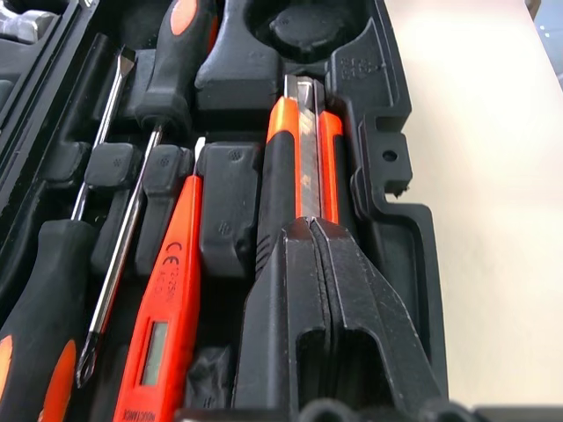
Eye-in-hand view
Measured from the camera, the closer of the spot at pixel (350, 76) and the spot at pixel (483, 377) is the spot at pixel (483, 377).
Measured from the camera, the spot at pixel (305, 21) sits behind the spot at pixel (32, 194) by 4 centimeters.
The spot at pixel (32, 194) lies at a distance from the spot at pixel (483, 377) of about 16 centimeters.
When the spot at pixel (522, 304) and the spot at pixel (127, 18) are compared by distance to the camera, the closer is the spot at pixel (522, 304).
